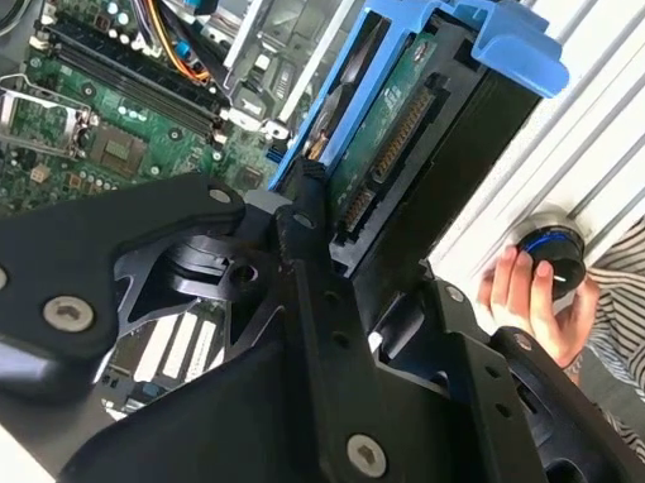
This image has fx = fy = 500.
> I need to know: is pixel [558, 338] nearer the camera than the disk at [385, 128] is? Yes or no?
no
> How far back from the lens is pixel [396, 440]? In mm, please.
68 mm
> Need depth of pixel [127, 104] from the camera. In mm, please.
404 mm
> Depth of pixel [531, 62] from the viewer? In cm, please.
10.0 cm
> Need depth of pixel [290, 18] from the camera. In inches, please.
14.8 in
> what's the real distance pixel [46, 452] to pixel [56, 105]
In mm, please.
402 mm
